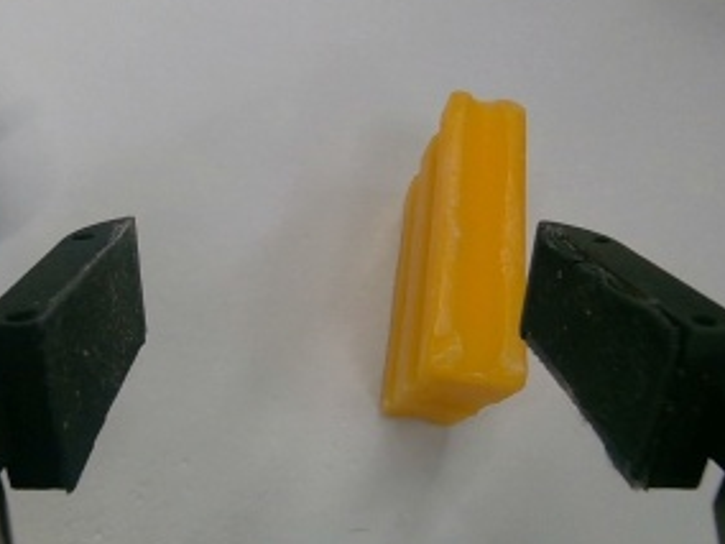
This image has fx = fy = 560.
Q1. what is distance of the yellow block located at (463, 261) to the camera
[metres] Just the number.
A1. 0.175

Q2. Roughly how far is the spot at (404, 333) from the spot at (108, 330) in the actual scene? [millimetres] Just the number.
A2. 127

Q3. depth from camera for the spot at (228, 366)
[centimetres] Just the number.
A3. 21.8

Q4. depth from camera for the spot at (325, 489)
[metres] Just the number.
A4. 0.205

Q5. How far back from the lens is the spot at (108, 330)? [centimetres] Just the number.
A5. 8.7

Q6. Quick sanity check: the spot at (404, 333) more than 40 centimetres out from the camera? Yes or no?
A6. No.

